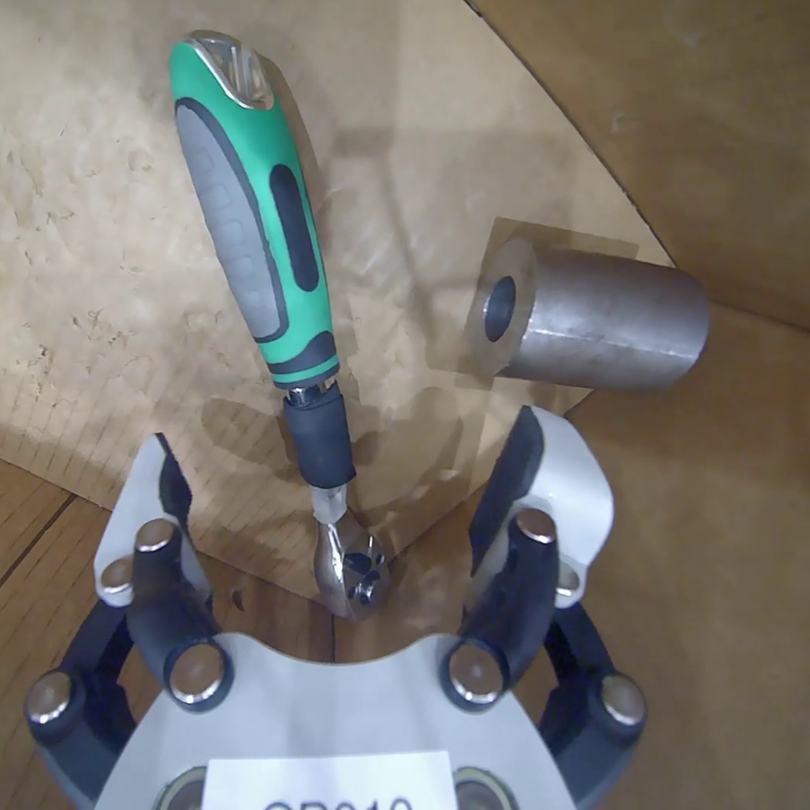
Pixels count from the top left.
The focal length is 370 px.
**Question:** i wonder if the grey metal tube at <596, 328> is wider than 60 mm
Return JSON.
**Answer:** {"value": false}

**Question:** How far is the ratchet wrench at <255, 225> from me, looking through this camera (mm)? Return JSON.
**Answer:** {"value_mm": 89}

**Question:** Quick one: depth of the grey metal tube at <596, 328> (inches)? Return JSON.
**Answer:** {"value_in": 3.8}

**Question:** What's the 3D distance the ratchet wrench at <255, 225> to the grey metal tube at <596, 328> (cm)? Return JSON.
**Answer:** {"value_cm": 9.2}

